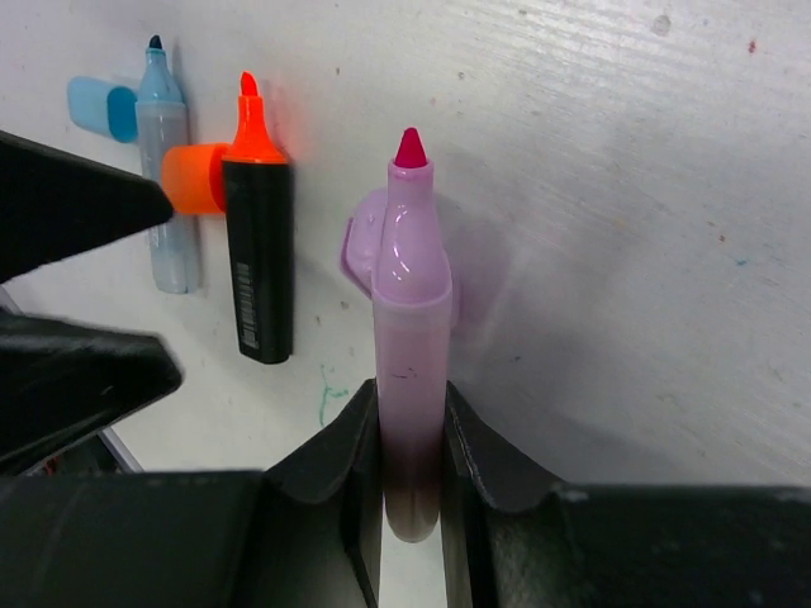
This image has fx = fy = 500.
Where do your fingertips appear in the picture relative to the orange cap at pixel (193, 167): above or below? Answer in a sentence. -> The fingertips appear below the orange cap at pixel (193, 167) in the picture.
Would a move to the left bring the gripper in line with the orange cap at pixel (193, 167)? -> Yep
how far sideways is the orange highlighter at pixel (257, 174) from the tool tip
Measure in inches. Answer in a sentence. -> The left-right offset of the orange highlighter at pixel (257, 174) with respect to the end effector is 2.0 inches left.
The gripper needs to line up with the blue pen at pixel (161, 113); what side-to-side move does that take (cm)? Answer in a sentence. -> Relative to the jaws, the side-to-side position of the blue pen at pixel (161, 113) is 9.9 centimetres left.
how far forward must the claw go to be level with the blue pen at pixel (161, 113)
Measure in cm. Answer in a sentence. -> Measured along the approach axis, the fingertips are short of the blue pen at pixel (161, 113) by 10.2 centimetres.
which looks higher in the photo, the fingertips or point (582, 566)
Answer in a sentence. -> In the photo, the fingertips appear higher than point (582, 566).
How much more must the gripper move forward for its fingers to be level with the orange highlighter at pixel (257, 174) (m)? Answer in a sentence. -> Along the tool axis, the orange highlighter at pixel (257, 174) sits beyond the tool tip by 0.056 metres.
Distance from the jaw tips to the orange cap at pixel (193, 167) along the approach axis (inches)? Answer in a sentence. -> The gripper's remaining advance to be level with the orange cap at pixel (193, 167) is 3.0 inches.
